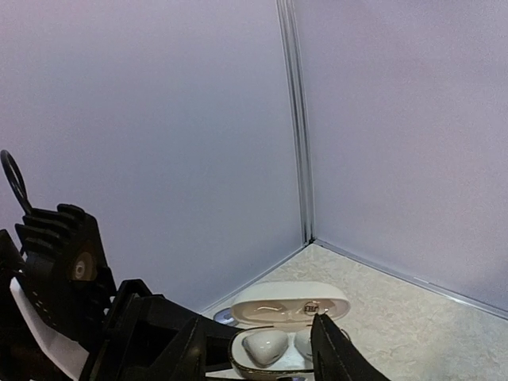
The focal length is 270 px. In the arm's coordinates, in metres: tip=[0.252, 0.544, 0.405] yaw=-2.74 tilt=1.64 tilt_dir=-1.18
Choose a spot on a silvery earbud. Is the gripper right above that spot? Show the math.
Silvery earbud: pixel (265, 347)
Spot straight below the gripper: (262, 344)
Error right in the image: about 0.001 m
Error up in the image: about -0.002 m
Image right, in the arm's axes = (cos(yaw), sin(yaw)) = (cos(-2.74), sin(-2.74)) = (-0.920, -0.391)
Image up, in the arm's axes = (-sin(yaw), cos(yaw)) = (0.391, -0.920)
Move = error right * image right + error up * image up = 0.001 * (-0.920, -0.391) + (-0.002) * (0.391, -0.920) = (-0.002, 0.001) m
Goal = tip + move = (0.252, 0.544) + (-0.002, 0.001) = (0.250, 0.545) m
Distance to move = sqrt((-0.002)^2 + 0.001^2) = 0.002 m
Lined up (within 0.02 m)? 0.002 < 0.02, so yes
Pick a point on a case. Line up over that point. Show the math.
Case: pixel (282, 305)
Spot straight below the gripper: (262, 344)
Error right in the image: about 0.010 m
Error up in the image: about 0.013 m
Image right, in the arm's axes = (cos(yaw), sin(yaw)) = (cos(-2.74), sin(-2.74)) = (-0.920, -0.391)
Image up, in the arm's axes = (-sin(yaw), cos(yaw)) = (0.391, -0.920)
Move = error right * image right + error up * image up = 0.010 * (-0.920, -0.391) + 0.013 * (0.391, -0.920) = (-0.004, -0.016) m
Goal = tip + move = (0.252, 0.544) + (-0.004, -0.016) = (0.248, 0.528) m
Distance to move = sqrt((-0.004)^2 + (-0.016)^2) = 0.016 m
Lined up before moving (within 0.02 m)? 0.016 < 0.02, so yes
